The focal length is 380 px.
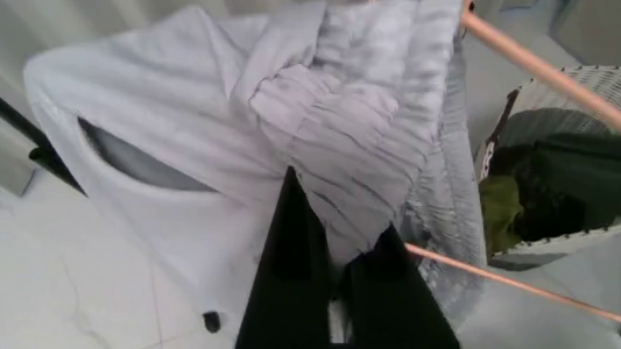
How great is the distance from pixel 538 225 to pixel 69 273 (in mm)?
1531

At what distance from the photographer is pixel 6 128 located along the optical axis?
1193 millimetres

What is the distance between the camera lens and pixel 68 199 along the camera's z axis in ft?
4.540

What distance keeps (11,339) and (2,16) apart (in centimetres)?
99.6

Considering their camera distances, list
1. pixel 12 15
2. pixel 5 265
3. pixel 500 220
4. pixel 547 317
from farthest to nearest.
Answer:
pixel 5 265 → pixel 547 317 → pixel 12 15 → pixel 500 220

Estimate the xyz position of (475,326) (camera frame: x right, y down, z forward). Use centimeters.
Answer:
(46.3, 42.7, 108.3)

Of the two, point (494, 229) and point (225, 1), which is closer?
point (494, 229)

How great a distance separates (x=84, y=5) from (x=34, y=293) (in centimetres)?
96.4

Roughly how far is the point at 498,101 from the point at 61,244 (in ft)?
5.501

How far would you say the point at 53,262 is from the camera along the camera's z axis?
1275 millimetres

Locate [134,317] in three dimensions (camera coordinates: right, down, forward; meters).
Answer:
(-0.560, 0.456, 1.171)

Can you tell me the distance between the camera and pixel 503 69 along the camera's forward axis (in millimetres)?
1497

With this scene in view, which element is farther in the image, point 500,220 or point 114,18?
point 114,18

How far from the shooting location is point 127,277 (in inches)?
48.43

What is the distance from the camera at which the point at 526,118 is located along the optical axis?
104.2cm

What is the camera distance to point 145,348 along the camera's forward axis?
1126 mm

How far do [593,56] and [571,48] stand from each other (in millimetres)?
87

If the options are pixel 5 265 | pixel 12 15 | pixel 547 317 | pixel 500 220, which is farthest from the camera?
pixel 5 265

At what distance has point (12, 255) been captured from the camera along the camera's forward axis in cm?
130.0

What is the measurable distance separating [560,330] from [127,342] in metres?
1.258

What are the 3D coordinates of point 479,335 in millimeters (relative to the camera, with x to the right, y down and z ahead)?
(470, 450, 1077)

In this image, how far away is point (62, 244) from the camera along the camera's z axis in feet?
4.276

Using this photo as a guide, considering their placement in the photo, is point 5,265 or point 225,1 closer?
point 225,1
